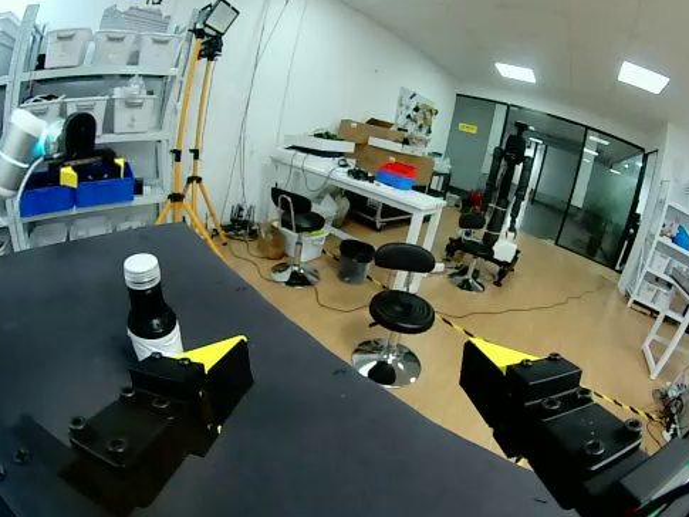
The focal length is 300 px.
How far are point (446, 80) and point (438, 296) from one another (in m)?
4.04

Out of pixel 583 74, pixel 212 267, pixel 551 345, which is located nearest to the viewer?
pixel 212 267

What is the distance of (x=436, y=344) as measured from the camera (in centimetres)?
187.5

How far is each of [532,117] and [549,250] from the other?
7.931 feet

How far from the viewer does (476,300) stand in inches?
97.85

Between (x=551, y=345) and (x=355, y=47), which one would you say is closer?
(x=551, y=345)

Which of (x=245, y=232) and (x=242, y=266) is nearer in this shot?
(x=242, y=266)

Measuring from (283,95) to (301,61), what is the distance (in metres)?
0.41

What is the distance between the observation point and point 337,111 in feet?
10.03

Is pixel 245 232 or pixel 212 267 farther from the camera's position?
pixel 245 232

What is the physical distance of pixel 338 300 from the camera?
2.15 meters

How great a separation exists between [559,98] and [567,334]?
392.6 cm

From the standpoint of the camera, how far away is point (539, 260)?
3.74 m

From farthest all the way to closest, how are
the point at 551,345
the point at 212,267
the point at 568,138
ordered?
1. the point at 568,138
2. the point at 551,345
3. the point at 212,267

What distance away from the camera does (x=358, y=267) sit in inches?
91.41

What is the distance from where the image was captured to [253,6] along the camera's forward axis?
181.0cm

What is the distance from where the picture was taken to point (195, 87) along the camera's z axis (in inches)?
71.81

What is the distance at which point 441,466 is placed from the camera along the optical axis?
1.005ft

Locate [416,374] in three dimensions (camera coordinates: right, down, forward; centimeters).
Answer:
(39.9, 65.5, 156.2)

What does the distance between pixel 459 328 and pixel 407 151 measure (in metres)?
1.90

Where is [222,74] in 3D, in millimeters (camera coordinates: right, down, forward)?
(-1036, -1498, 1988)

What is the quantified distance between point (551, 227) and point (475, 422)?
4.58 metres

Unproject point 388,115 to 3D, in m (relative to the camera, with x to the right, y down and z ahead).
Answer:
(0.582, -1.926, 3.693)
